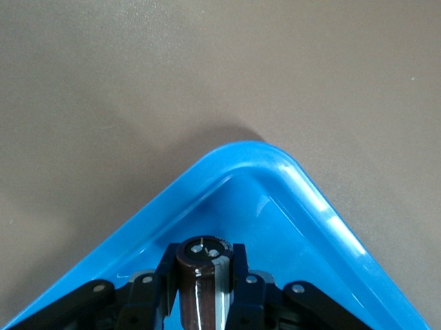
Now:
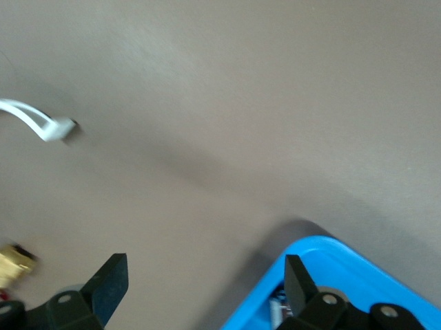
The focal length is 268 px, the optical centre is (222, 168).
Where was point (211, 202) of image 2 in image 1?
[88, 55]
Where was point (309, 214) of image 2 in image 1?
[247, 115]
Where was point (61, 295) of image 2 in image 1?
on the gripper
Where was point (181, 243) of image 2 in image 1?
[20, 120]
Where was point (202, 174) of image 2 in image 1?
out of view
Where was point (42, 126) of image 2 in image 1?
out of view
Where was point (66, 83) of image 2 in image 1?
out of view
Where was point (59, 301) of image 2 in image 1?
on the gripper
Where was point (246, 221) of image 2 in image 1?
[142, 105]
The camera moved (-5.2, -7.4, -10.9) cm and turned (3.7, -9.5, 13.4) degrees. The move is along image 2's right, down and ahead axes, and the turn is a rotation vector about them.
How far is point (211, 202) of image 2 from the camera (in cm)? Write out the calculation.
Same point in image 1: (88, 55)
Lens distortion: small
Without the rotation = (88, 55) rotated by (-3.7, 9.5, -13.4) degrees = (123, 108)
Shift in y = 108 - 202 = -94 px
Pixels from centre = 108 - 168 = -60 px
Depth = (focal length * move down - pixels from centre * move ahead) / shift = (268 * (-7.4) - (-60) * (-10.9)) / (-94) = (-1983.2 - 654) / (-94) = -2637.2 / (-94) = 28.1 cm
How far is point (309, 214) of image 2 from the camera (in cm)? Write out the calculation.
Same point in image 1: (247, 115)
Lens distortion: small
Without the rotation = (247, 115) rotated by (-3.7, 9.5, -13.4) degrees = (281, 122)
Shift in y = 122 - 214 = -92 px
Pixels from centre = 122 - 168 = -46 px
Depth = (focal length * move down - pixels from centre * move ahead) / shift = (268 * (-7.4) - (-46) * (-10.9)) / (-92) = (-1983.2 - 501.4) / (-92) = -2484.6 / (-92) = 27.0 cm
